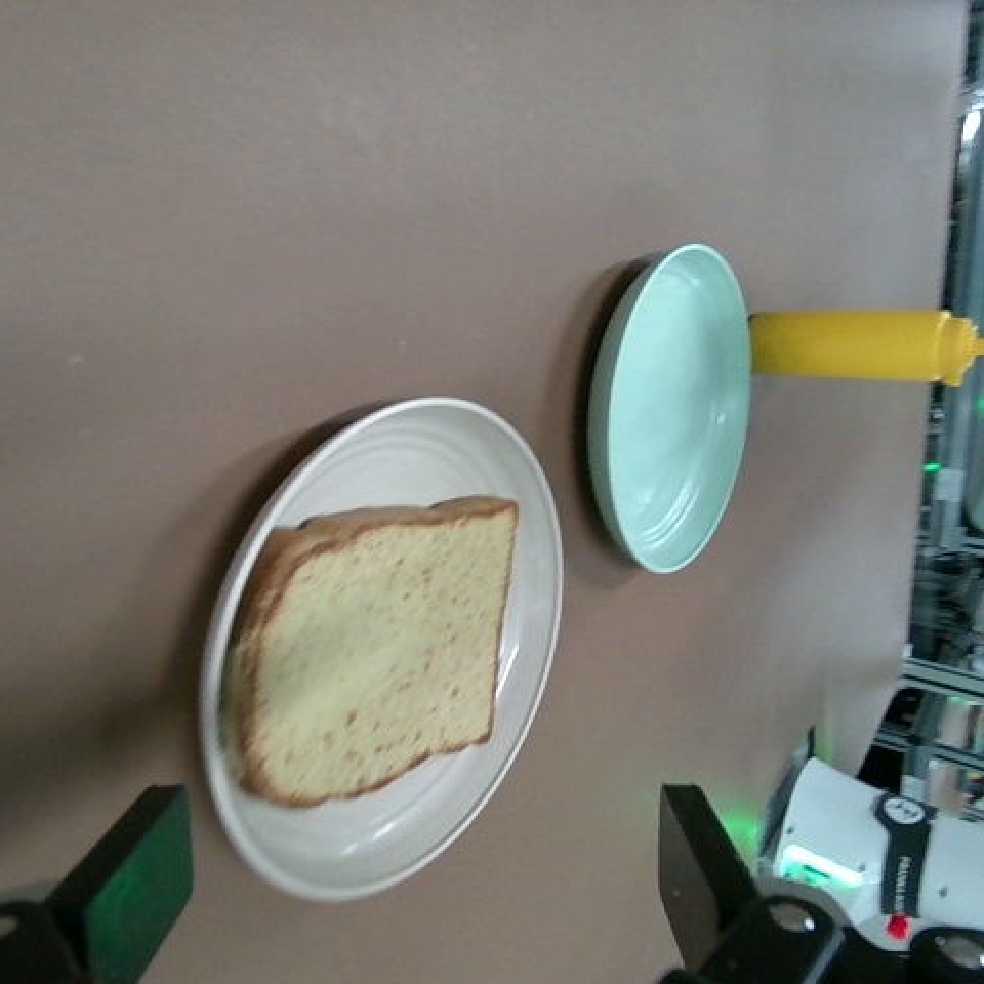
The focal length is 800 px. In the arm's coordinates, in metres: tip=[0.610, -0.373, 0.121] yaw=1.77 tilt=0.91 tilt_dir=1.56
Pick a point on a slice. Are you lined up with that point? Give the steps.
Slice: at (363, 667)
Where the gripper would land if it went straight down: (106, 639)
Error right in the picture ≈ 0.084 m
Error up in the picture ≈ -0.036 m
Picture right, in the arm's axes = (cos(yaw), sin(yaw)) = (cos(1.77), sin(1.77)) = (-0.198, 0.980)
Picture up, in the arm's axes = (-sin(yaw), cos(yaw)) = (-0.980, -0.198)
Move = error right · picture right + error up · picture up = 0.084 · (-0.198, 0.980) + (-0.036) · (-0.980, -0.198) = (0.019, 0.089) m
New position = tip + move = (0.610, -0.373) + (0.019, 0.089) = (0.629, -0.284) m
Distance to move = √(0.019² + 0.089²) = 0.091 m
Lined up (within 0.02 m)? 0.091 ≥ 0.02, so no
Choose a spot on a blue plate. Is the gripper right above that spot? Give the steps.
Blue plate: at (669, 394)
Where the gripper would land if it went straight down: (106, 639)
Error right in the picture ≈ 0.384 m
Error up in the picture ≈ 0.035 m
Picture right, in the arm's axes = (cos(yaw), sin(yaw)) = (cos(1.77), sin(1.77)) = (-0.198, 0.980)
Picture up, in the arm's axes = (-sin(yaw), cos(yaw)) = (-0.980, -0.198)
Move = error right · picture right + error up · picture up = 0.384 · (-0.198, 0.980) + 0.035 · (-0.980, -0.198) = (-0.110, 0.369) m
New position = tip + move = (0.610, -0.373) + (-0.110, 0.369) = (0.500, -0.004) m
Distance to move = √((-0.110)² + 0.369²) = 0.385 m
Lined up (within 0.02 m)? 0.385 ≥ 0.02, so no
